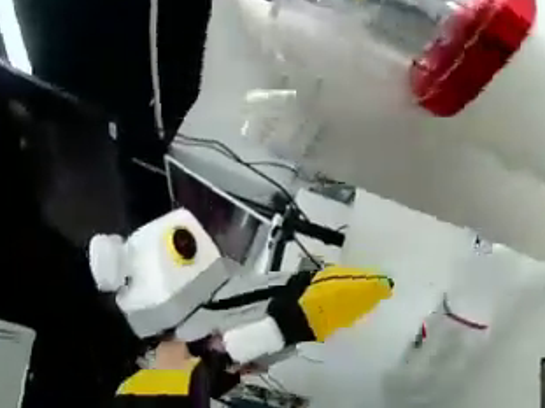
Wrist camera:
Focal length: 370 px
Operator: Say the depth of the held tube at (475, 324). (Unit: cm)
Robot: Around 20.6 centimeters
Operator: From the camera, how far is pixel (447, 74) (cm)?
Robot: Around 6.5 centimeters
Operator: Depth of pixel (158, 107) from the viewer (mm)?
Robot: Around 4110 millimeters
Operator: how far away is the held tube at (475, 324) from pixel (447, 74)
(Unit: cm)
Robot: Around 20.1 centimeters
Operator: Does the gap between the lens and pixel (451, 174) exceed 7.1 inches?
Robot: No
